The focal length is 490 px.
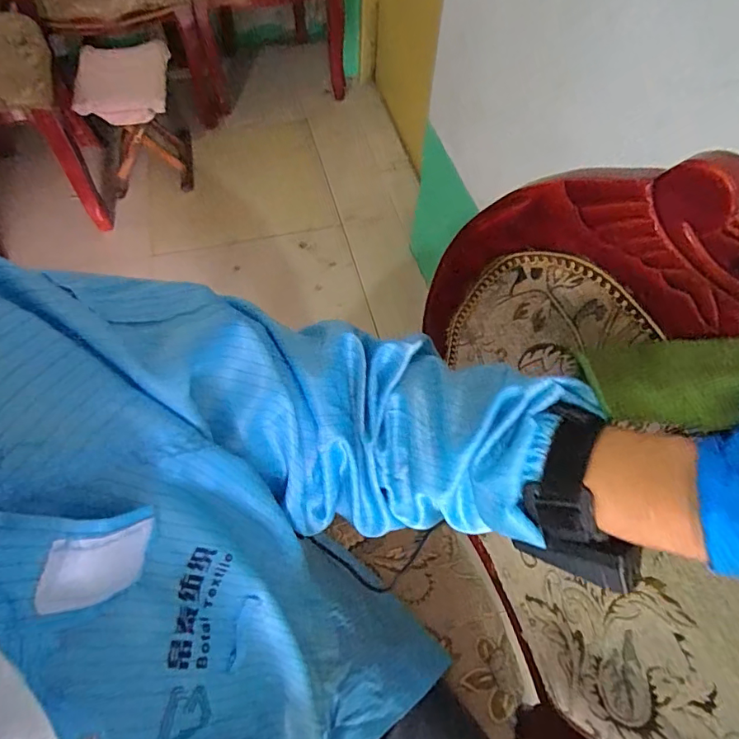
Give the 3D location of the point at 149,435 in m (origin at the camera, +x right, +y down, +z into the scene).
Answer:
(-0.085, 0.026, 0.190)

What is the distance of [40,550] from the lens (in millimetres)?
145

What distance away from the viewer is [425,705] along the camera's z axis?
18.65 inches

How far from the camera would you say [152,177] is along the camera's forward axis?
1742 mm

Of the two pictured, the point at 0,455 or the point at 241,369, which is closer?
the point at 0,455

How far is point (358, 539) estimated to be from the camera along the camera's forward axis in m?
0.656

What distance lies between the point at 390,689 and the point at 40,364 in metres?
0.441

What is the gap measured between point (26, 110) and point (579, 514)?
5.193ft

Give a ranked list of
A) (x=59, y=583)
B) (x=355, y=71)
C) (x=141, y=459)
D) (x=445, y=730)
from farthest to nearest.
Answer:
(x=355, y=71) > (x=445, y=730) > (x=141, y=459) > (x=59, y=583)

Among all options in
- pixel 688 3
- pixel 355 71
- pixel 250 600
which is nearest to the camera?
pixel 250 600

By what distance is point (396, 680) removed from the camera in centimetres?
47.2

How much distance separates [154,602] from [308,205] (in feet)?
5.765

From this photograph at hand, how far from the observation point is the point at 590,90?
115.4 centimetres

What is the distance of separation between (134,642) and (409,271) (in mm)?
1491

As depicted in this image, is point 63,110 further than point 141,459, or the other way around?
point 63,110

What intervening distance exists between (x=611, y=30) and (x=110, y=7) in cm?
155.5

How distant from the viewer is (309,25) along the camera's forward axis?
2.277 metres

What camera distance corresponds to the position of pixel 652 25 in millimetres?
1028

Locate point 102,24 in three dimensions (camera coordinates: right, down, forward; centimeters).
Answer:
(-84.6, -109.4, 155.6)

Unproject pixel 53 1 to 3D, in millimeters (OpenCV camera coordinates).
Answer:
(-942, -1096, 1461)

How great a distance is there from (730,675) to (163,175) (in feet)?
6.375

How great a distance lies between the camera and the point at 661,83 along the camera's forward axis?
1099 mm

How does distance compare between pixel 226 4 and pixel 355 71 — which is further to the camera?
pixel 355 71
